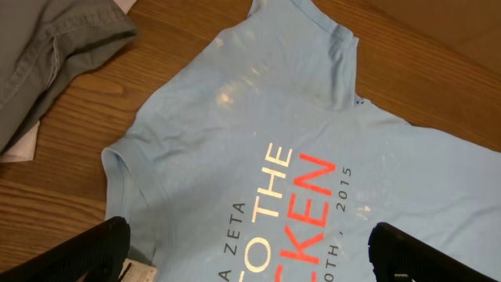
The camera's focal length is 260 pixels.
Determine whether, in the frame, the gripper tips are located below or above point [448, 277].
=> above
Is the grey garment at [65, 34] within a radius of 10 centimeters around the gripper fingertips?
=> no
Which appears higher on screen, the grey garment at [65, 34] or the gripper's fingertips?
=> the grey garment at [65, 34]
